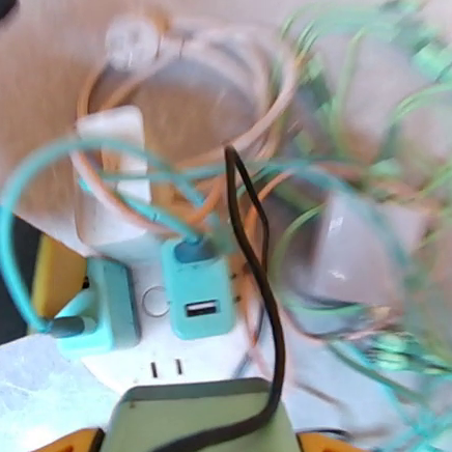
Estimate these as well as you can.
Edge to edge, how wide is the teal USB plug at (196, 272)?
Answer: 2.5 cm
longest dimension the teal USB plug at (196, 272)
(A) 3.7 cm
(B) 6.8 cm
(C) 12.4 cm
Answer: (A) 3.7 cm
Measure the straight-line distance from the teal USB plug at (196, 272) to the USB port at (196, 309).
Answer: 1.4 cm
